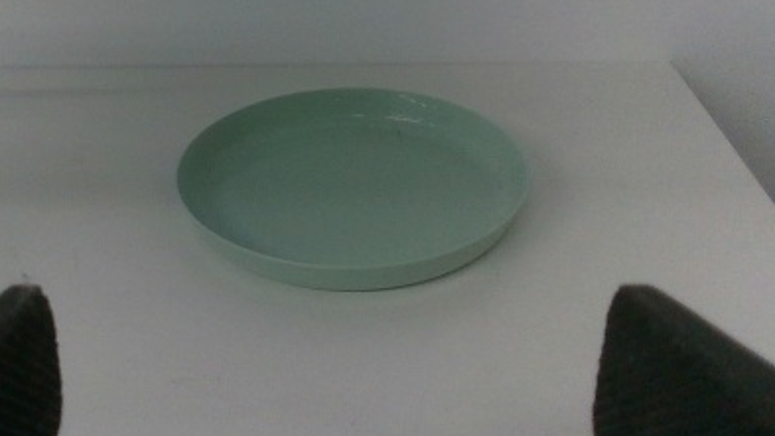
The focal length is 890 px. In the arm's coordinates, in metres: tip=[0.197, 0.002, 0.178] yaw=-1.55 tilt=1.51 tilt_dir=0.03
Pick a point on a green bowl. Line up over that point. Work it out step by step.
Green bowl: at (353, 186)
Where the gripper would land: below the image
Gap right in the image ≈ 0.025 m
Gap up in the image ≈ 0.344 m
Image right, in the arm's axes = (cos(yaw), sin(yaw)) = (cos(-1.55), sin(-1.55)) = (0.021, -1.000)
Image up, in the arm's axes = (-sin(yaw), cos(yaw)) = (1.000, 0.021)
Move = gap right × image right + gap up × image up = 0.025 × (0.021, -1.000) + 0.344 × (1.000, 0.021) = (0.345, -0.018) m
Goal = tip + move = (0.197, 0.002) + (0.345, -0.018) = (0.542, -0.016) m
Length of the move = √(0.345² + (-0.018)²) = 0.345 m
Lined up before moving (within 0.02 m)? 0.345 ≥ 0.02, so no
